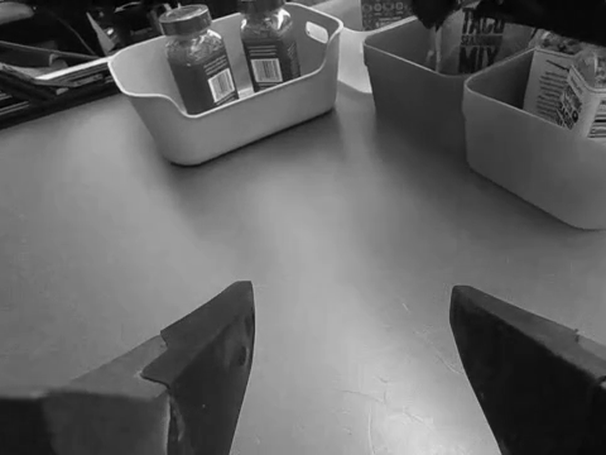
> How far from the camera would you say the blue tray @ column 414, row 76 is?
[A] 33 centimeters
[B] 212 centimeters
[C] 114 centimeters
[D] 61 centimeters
[A]
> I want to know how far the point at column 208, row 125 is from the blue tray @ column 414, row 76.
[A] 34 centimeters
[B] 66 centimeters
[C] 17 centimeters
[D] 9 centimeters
[C]
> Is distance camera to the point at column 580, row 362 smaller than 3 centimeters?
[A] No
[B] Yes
[A]
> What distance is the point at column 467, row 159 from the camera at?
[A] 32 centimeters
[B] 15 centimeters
[A]
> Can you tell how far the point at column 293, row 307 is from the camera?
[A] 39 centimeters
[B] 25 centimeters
[B]
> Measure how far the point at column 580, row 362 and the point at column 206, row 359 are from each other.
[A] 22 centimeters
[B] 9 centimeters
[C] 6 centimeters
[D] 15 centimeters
[C]
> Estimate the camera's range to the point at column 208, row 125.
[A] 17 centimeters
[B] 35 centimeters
[B]
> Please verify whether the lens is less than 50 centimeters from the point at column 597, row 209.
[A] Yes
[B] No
[A]
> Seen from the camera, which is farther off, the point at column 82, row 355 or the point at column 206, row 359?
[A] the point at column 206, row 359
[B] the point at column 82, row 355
[B]
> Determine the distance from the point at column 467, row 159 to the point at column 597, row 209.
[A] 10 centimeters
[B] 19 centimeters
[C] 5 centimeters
[A]
